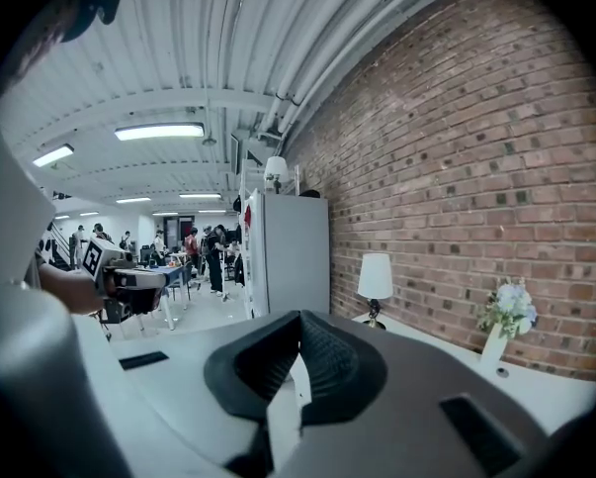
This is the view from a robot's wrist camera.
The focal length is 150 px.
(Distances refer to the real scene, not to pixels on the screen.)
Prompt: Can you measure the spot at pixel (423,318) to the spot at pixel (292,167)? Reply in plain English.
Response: The straight-line distance between the spot at pixel (423,318) and the spot at pixel (292,167) is 205 cm.

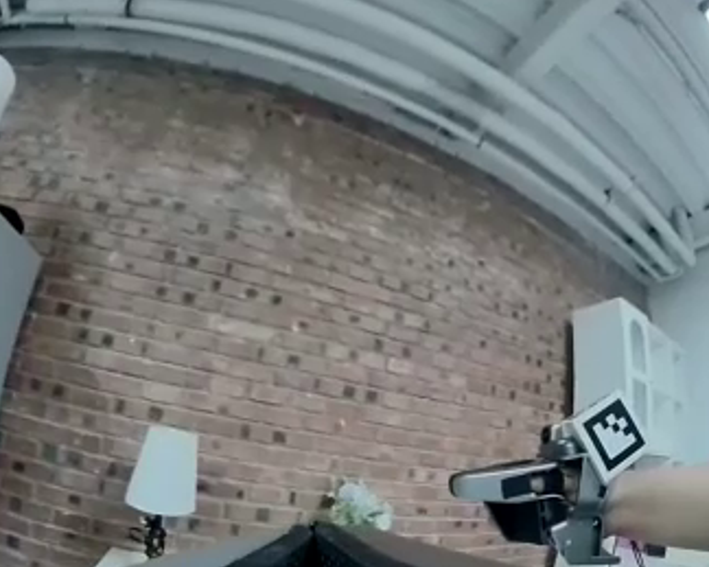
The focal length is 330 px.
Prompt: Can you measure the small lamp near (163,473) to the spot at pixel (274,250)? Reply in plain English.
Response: The straight-line distance between the small lamp near (163,473) and the spot at pixel (274,250) is 74 cm.

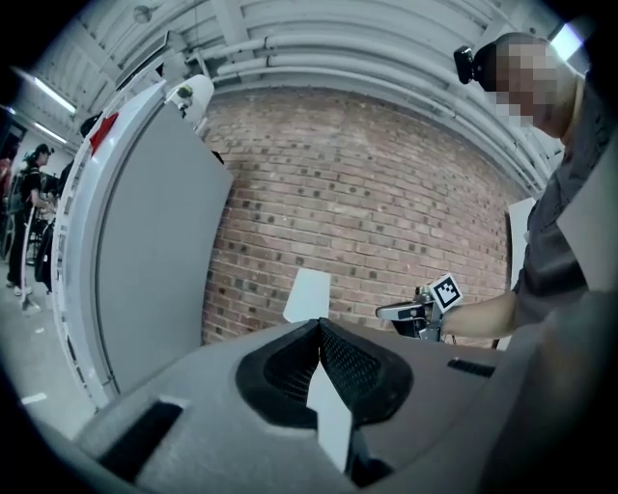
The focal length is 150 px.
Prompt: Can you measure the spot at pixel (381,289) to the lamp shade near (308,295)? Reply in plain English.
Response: The straight-line distance between the spot at pixel (381,289) and the lamp shade near (308,295) is 42 cm.

